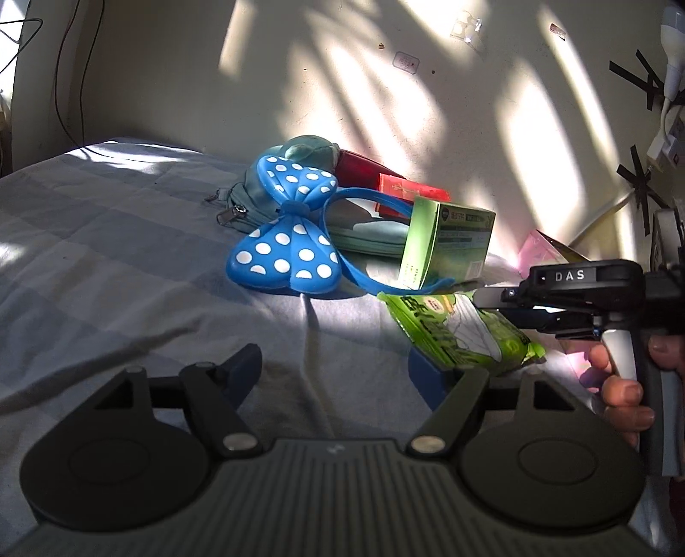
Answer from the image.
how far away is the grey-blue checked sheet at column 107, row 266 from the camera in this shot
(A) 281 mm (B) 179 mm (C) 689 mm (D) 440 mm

(B) 179 mm

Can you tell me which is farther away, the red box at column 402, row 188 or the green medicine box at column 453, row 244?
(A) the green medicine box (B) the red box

(B) the red box

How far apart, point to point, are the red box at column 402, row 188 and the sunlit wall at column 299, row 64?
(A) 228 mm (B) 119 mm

(A) 228 mm

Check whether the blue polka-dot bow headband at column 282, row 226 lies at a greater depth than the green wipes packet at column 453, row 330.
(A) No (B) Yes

(B) Yes

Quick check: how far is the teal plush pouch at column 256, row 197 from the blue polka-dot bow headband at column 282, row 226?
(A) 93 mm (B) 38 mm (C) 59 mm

(C) 59 mm

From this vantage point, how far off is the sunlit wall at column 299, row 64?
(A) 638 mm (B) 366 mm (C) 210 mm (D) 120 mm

(B) 366 mm

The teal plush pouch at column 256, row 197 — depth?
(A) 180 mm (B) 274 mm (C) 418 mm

(B) 274 mm

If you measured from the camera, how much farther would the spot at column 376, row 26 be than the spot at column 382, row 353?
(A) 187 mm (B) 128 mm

(B) 128 mm

